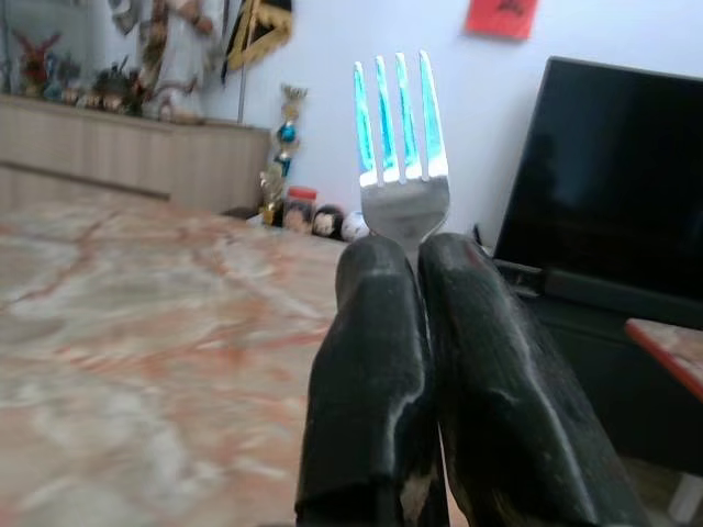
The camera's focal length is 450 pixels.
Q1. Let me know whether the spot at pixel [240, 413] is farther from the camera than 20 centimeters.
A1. yes

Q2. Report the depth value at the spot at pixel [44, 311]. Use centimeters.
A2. roughly 45.8 centimeters

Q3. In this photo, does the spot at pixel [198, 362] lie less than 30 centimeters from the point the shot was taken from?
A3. no

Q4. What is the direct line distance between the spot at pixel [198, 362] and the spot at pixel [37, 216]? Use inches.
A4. roughly 22.7 inches

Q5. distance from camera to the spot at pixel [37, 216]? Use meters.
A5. roughly 0.777 meters

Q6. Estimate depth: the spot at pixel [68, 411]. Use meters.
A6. roughly 0.328 meters

